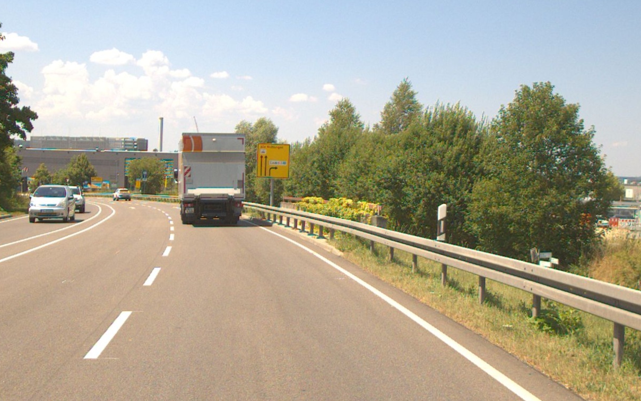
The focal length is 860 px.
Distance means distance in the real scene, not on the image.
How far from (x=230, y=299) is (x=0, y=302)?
9.91 ft

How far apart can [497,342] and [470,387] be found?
203 cm

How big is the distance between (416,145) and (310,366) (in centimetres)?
4136

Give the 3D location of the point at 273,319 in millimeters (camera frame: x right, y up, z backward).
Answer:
(-563, -1340, -10145)

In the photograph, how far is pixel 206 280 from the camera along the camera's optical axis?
14.0 meters

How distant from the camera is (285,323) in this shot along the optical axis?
31.7 ft

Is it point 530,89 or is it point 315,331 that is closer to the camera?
point 315,331

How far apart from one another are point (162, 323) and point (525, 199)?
29504mm

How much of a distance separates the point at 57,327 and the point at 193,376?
2.89m

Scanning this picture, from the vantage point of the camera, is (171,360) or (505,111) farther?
(505,111)

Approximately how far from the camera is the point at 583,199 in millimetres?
38142

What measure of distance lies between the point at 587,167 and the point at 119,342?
33.9 meters

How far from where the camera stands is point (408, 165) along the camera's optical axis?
1885 inches

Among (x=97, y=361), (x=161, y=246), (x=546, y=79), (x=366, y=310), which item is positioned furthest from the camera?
(x=546, y=79)

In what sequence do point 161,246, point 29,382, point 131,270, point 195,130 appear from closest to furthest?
point 29,382, point 131,270, point 161,246, point 195,130

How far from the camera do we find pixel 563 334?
9.00 m

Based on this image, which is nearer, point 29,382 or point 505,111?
point 29,382

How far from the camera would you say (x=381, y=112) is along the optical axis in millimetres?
61689

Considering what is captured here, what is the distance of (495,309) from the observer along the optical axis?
10.4m

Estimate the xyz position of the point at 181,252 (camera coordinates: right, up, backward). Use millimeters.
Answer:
(-3239, -1150, -19836)

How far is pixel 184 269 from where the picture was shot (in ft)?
52.3

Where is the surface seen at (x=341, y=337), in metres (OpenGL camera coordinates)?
(0.22, -1.34, -8.87)

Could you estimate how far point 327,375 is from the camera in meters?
7.14
